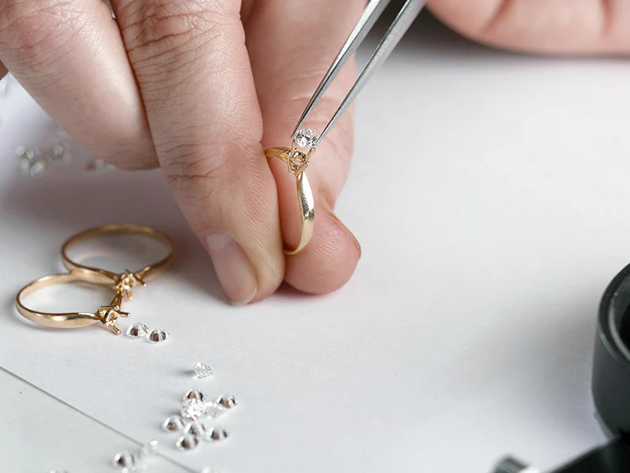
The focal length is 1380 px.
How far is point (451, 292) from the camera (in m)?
0.248
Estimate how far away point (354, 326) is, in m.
0.240
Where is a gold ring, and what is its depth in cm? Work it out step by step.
Pixel: (127, 275)
Edge pixels: (61, 257), (171, 260)
Size in pixels = sqrt((171 - 61)^2 + (260 - 257)^2) = 110 px
True size ≈ 2.0 cm
Distance from the camera = focal length * true size / size in pixels = 1380 * 2.0 / 110 = 25.1 cm
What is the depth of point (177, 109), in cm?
24.7
